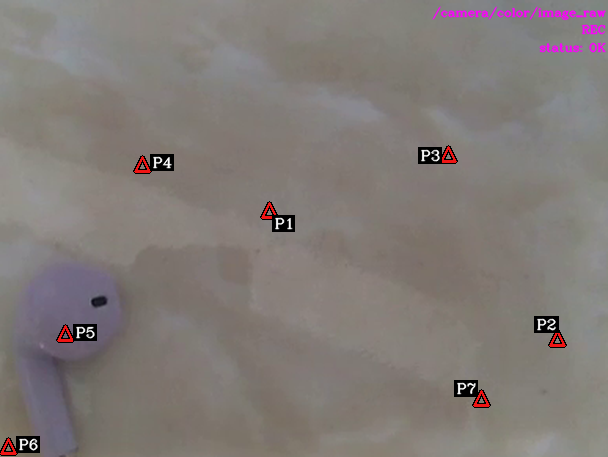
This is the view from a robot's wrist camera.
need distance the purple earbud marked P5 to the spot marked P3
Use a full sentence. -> The real-world distance between the purple earbud marked P5 and the spot marked P3 is approximately 79 millimetres.
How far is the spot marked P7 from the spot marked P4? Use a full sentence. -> A straight line from the spot marked P7 to the spot marked P4 would be 77 millimetres long.
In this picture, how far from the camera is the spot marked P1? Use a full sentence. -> The range from the camera to the spot marked P1 is 114 millimetres.
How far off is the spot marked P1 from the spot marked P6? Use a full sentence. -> A straight line from the spot marked P6 to the spot marked P1 would be 61 millimetres long.
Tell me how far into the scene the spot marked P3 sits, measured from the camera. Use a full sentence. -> The distance from the camera to the spot marked P3 is 123 millimetres.
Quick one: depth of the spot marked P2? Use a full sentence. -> The spot marked P2 appears at a camera distance of 123 millimetres.
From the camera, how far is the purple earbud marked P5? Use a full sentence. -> The z-distance from the camera to the purple earbud marked P5 is 103 millimetres.
